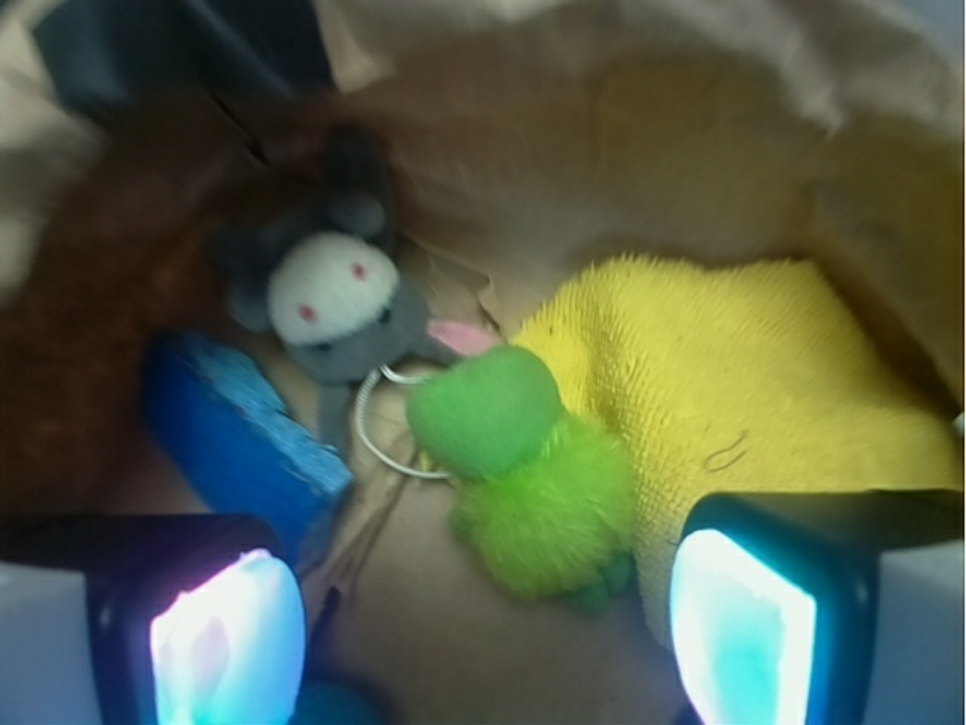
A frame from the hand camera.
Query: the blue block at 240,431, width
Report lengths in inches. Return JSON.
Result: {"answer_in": 1.3}
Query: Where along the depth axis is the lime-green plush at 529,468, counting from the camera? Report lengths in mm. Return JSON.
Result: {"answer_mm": 114}
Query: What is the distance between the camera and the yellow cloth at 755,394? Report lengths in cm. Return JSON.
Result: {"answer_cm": 12.0}
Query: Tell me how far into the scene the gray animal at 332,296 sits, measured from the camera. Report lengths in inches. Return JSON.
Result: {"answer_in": 4.6}
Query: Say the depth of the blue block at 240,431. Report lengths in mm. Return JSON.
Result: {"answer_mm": 126}
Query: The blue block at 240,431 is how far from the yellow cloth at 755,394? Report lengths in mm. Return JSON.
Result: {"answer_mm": 129}
